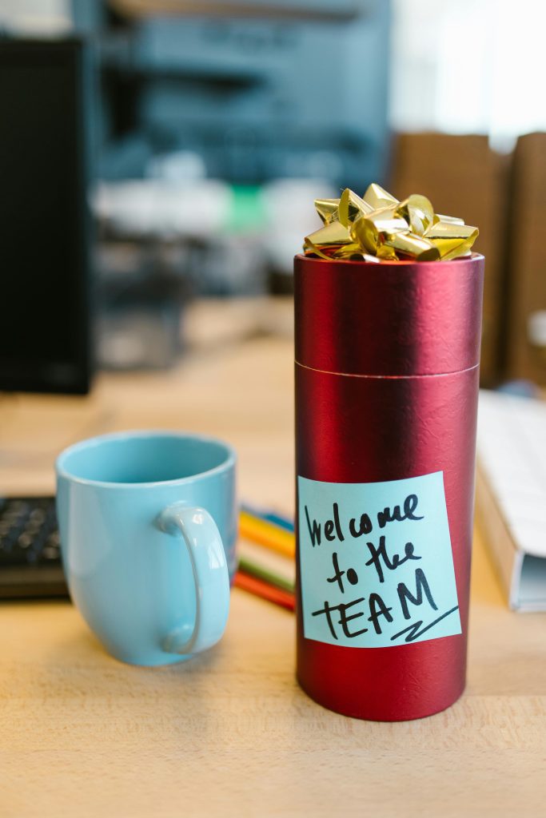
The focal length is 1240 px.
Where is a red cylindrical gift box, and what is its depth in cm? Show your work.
Position in the image: (386, 479)
Edges: (380, 718), (389, 264)
Span in pixels = √((389 - 380)² + (718 - 264)²) = 454 px
Physical span ≈ 20.4 cm
Distance from the camera = focal length · physical span / span in pixels = 1240 · 20.4 / 454 = 55.7 cm
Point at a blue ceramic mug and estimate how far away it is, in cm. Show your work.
Position in the image: (149, 540)
Edges: (137, 432), (161, 662)
Span in pixels = √((161 - 137)² + (662 - 432)²) = 231 px
Physical span ≈ 11.3 cm
Distance from the camera = focal length · physical span / span in pixels = 1240 · 11.3 / 231 = 60.7 cm
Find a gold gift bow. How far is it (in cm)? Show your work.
Position in the image: (387, 229)
Edges: (307, 236), (477, 234)
Span in pixels = √((477 - 307)² + (236 - 234)²) = 170 px
Physical span ≈ 7.5 cm
Distance from the camera = focal length · physical span / span in pixels = 1240 · 7.5 / 170 = 54.7 cm
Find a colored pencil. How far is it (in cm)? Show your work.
Position in the image: (265, 590)
Edges: (235, 577), (294, 605)
Span in pixels = √((294 - 235)² + (605 - 577)²) = 65 px
Physical span ≈ 3.8 cm
Distance from the camera = focal length · physical span / span in pixels = 1240 · 3.8 / 65 = 72.5 cm
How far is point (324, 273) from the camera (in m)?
0.540
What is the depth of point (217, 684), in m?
0.617
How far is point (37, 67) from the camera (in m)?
0.879
